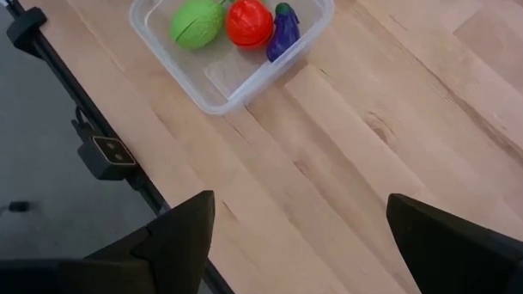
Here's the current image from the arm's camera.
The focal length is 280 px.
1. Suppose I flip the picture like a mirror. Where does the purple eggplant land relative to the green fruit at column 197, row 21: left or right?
left
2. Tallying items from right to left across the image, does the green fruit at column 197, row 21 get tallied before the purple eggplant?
no
